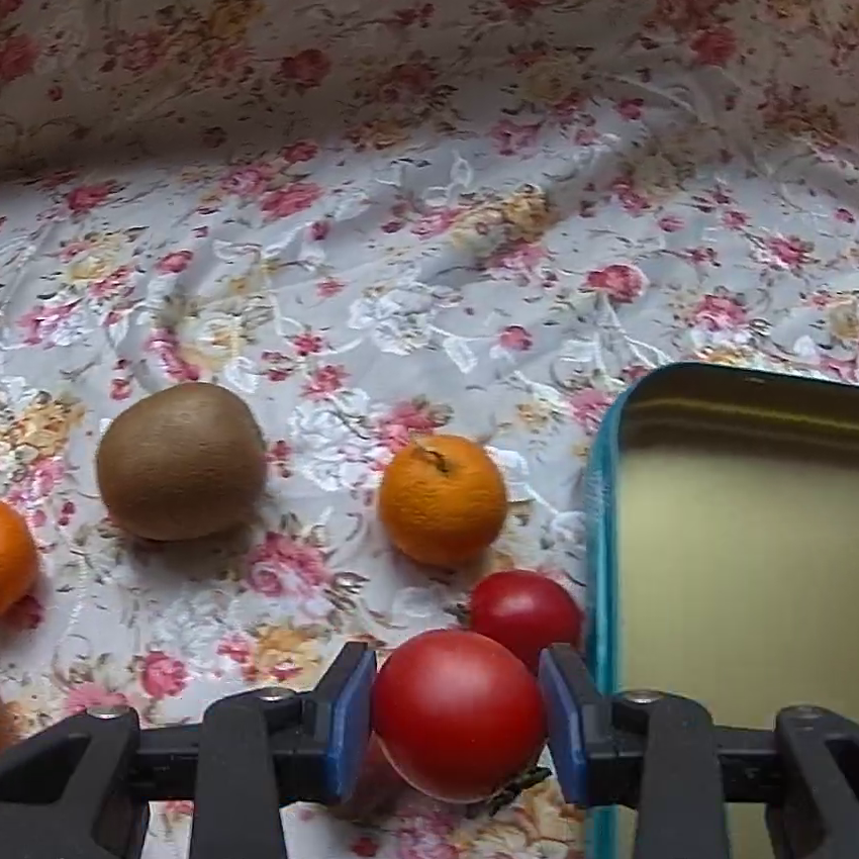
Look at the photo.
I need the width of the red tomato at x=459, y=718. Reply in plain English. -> The breadth of the red tomato at x=459, y=718 is about 3.0 cm.
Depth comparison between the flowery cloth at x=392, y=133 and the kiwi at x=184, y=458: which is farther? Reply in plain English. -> Of the flowery cloth at x=392, y=133 and the kiwi at x=184, y=458, the camera is farther from the flowery cloth.
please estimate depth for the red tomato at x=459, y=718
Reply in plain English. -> The red tomato at x=459, y=718 appears at a camera distance of 12.6 cm.
